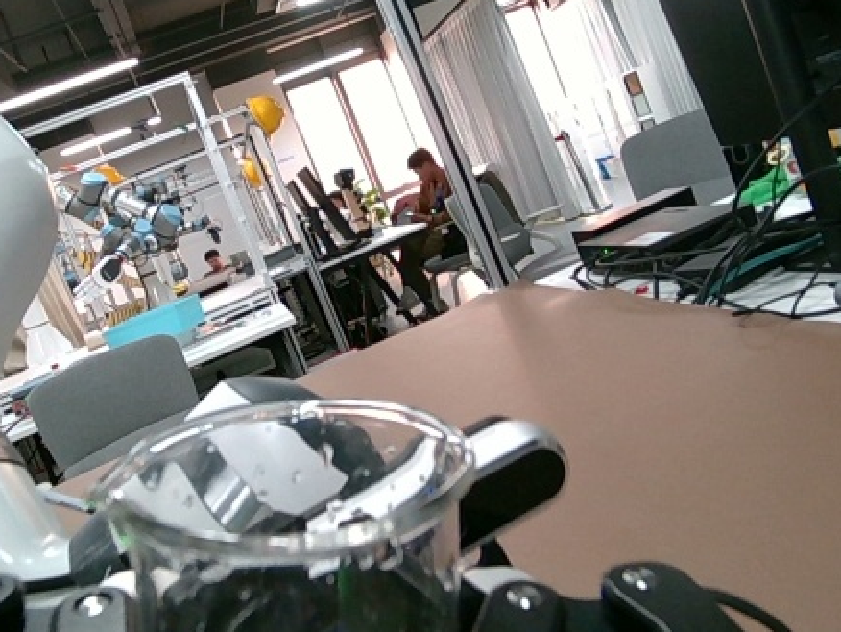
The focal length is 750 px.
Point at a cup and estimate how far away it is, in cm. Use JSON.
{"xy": [246, 569], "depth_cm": 9.6}
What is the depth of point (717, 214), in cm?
110.0
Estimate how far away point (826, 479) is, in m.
0.456
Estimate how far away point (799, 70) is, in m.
0.814
